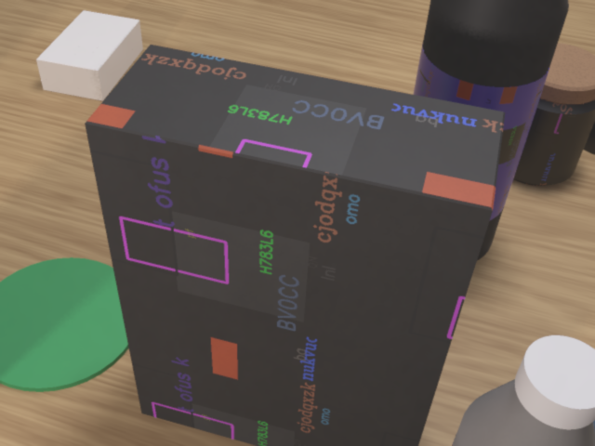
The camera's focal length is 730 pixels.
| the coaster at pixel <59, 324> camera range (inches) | 18.2 |
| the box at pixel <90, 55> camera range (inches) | 24.9 |
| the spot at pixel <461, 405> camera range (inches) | 17.2 |
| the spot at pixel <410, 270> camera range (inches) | 11.2 |
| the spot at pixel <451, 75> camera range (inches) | 16.5 |
